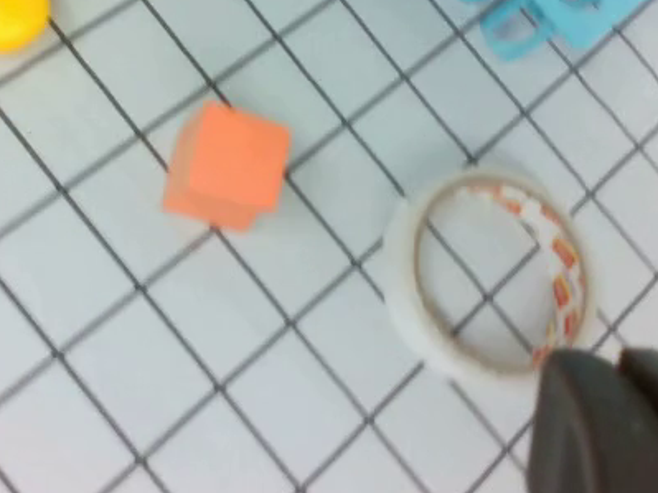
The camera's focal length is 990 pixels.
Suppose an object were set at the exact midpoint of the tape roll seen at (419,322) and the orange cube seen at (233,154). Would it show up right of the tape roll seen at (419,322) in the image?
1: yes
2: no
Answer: 2
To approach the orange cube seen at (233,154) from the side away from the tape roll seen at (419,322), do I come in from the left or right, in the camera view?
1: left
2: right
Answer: 1
